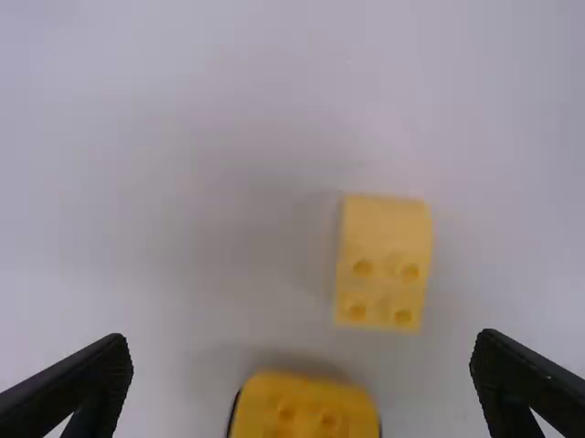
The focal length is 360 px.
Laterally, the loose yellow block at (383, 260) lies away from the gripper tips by 31 millimeters right.
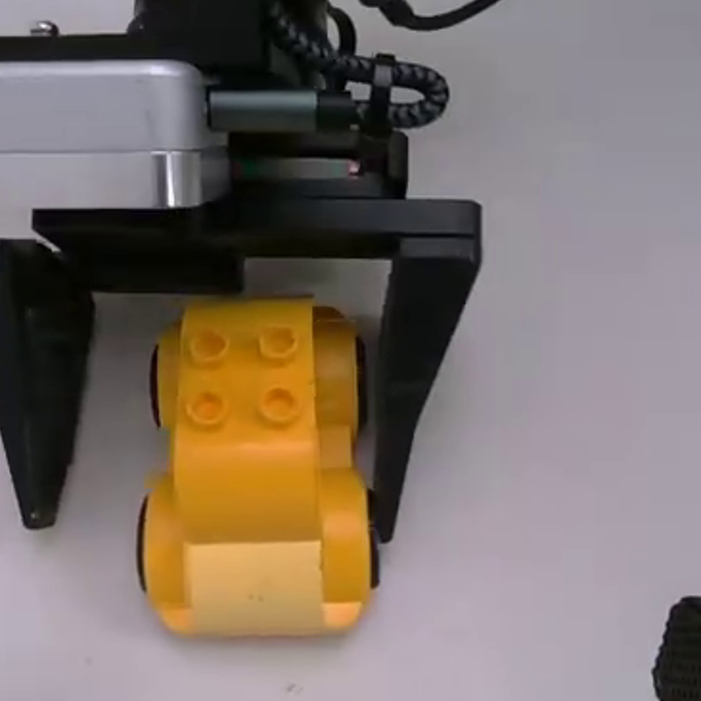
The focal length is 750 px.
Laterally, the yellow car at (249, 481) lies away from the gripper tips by 11 millimeters left.
